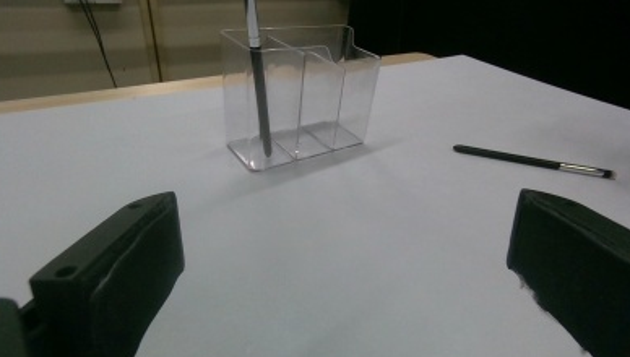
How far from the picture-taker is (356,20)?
1.433 meters

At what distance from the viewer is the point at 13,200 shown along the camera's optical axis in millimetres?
239

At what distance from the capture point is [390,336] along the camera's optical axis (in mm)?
184

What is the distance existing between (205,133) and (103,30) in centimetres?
117.9

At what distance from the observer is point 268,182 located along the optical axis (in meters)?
0.286

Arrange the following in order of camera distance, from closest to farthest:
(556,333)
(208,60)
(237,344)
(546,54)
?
(237,344)
(556,333)
(546,54)
(208,60)

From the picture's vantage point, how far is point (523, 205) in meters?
0.079

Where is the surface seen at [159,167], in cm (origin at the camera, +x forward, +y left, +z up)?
(28.8, 12.8, 0.9)

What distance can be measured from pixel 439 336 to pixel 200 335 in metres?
0.124

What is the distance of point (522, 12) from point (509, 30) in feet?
0.198

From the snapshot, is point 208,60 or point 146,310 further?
point 208,60

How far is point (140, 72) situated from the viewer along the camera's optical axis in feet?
4.484

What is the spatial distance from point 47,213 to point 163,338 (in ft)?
0.440

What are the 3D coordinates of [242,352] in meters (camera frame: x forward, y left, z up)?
(0.169, 0.035, -0.085)

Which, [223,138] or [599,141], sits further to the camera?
[599,141]

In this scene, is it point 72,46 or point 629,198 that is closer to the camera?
point 629,198

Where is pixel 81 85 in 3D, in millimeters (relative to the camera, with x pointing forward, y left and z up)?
(1249, 839, 336)

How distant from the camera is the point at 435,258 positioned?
0.768 ft

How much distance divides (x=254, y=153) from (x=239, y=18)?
143.5 cm

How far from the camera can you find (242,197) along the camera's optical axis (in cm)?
26.7

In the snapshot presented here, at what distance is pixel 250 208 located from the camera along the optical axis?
0.258 meters

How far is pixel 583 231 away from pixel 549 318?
179mm

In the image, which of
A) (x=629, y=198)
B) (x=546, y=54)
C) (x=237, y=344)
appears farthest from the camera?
(x=546, y=54)
